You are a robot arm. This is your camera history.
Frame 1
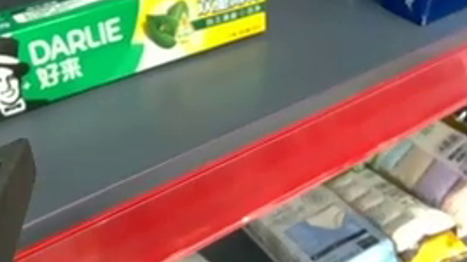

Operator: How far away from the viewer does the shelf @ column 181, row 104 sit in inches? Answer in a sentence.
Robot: The shelf @ column 181, row 104 lies at roughly 12.9 inches from the camera.
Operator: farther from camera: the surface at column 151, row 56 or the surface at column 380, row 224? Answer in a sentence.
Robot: As for the surface at column 151, row 56 and the surface at column 380, row 224, the farther away is the surface at column 380, row 224.
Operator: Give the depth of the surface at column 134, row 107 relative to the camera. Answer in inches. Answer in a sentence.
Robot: The surface at column 134, row 107 lies at roughly 12.8 inches from the camera.
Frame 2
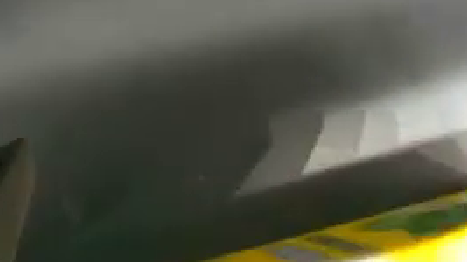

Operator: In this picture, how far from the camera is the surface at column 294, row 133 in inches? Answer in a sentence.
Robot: From where the picture was taken, the surface at column 294, row 133 is about 6.8 inches away.
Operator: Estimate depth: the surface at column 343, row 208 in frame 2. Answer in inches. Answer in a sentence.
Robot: In camera coordinates, the surface at column 343, row 208 in frame 2 has a depth of 7.0 inches.
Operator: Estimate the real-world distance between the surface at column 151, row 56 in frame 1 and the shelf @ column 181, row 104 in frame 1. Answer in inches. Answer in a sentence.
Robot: The segment joining the surface at column 151, row 56 in frame 1 and the shelf @ column 181, row 104 in frame 1 has a length of 1.6 inches.
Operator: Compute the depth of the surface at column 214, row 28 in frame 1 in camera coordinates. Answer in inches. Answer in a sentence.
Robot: The surface at column 214, row 28 in frame 1 is at a depth of 14.3 inches.
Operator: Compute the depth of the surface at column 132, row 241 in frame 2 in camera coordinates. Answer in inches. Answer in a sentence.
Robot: From the lens, the surface at column 132, row 241 in frame 2 is about 6.3 inches away.
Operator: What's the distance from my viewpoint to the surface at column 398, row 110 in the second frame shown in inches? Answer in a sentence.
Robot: The depth of the surface at column 398, row 110 in the second frame shown is 7.1 inches.
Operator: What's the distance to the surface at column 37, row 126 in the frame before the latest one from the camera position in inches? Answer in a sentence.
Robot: The scene depth at the surface at column 37, row 126 in the frame before the latest one is 12.5 inches.
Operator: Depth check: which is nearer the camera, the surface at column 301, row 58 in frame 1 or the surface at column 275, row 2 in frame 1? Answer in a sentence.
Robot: Comparing how far the surface at column 301, row 58 in frame 1 and the surface at column 275, row 2 in frame 1 are from the camera, the nearer is the surface at column 301, row 58 in frame 1.
